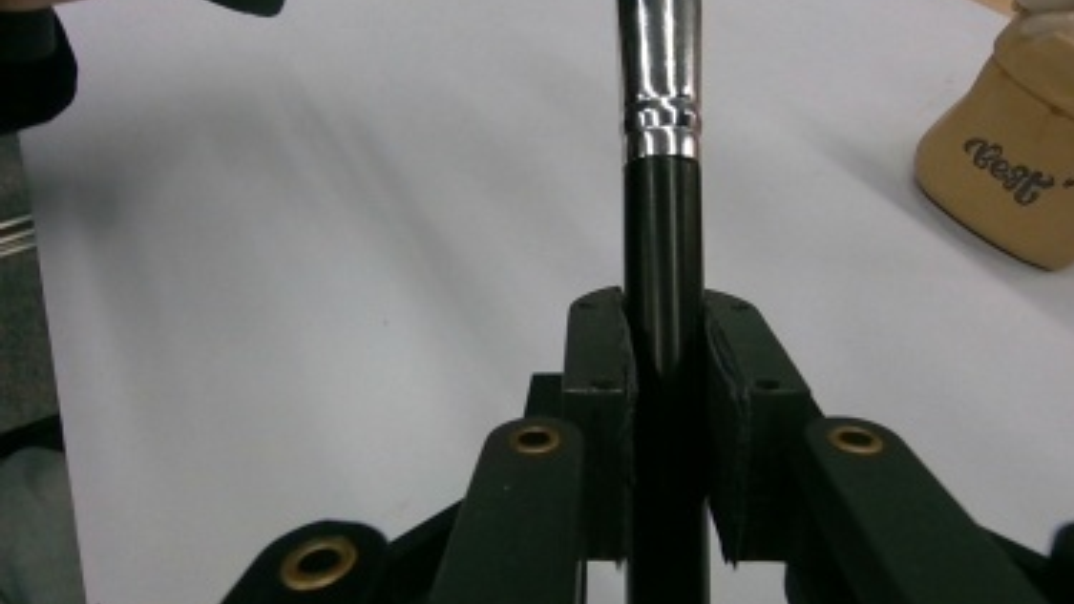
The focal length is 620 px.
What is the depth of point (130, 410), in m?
0.181
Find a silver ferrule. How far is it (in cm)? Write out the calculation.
Location: (645, 41)
Edge pixels: (622, 60), (700, 57)
Size in the image = √((700 - 622)² + (60 - 57)²) = 78 px
Actual size ≈ 1.0 cm
Depth = focal length · actual size / size in the image = 620 · 1.0 / 78 = 7.9 cm
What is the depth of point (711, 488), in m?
0.079
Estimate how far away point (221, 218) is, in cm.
23.3
